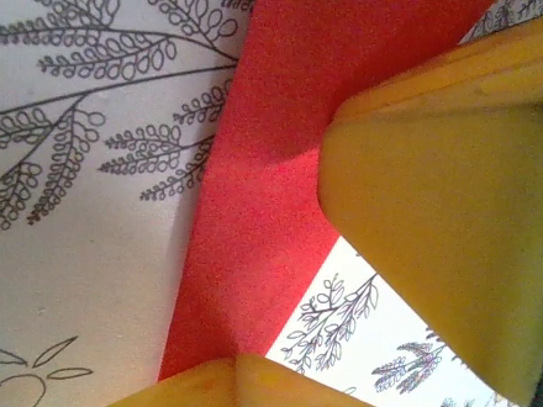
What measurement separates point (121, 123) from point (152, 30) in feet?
0.04

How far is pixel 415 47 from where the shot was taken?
0.09 meters

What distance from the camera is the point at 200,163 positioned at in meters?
0.08

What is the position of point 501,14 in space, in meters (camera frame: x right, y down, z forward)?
(0.053, -0.044, 0.115)

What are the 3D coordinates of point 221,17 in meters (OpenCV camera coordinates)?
(-0.007, -0.027, 0.071)

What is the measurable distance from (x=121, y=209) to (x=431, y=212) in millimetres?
43

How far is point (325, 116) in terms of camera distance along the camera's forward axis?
0.280 feet

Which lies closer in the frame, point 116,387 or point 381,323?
point 116,387

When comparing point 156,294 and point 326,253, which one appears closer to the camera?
point 156,294

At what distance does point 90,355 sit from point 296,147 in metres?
0.05

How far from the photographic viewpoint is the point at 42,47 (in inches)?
2.22

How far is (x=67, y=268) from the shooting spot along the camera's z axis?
67mm

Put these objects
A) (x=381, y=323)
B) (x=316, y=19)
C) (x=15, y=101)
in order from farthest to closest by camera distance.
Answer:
(x=381, y=323) > (x=316, y=19) > (x=15, y=101)

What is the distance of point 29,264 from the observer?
6.3 cm

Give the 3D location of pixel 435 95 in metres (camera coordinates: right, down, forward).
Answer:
(0.021, -0.014, 0.064)

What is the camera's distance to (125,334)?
3.03 inches

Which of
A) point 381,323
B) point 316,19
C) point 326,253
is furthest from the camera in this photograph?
point 381,323

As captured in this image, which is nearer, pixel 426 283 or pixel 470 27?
pixel 426 283

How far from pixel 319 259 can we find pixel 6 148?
62mm

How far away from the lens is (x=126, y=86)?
0.212ft

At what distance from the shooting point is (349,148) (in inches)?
2.78

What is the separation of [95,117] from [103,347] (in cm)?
3.7

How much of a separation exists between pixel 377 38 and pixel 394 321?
0.07 m
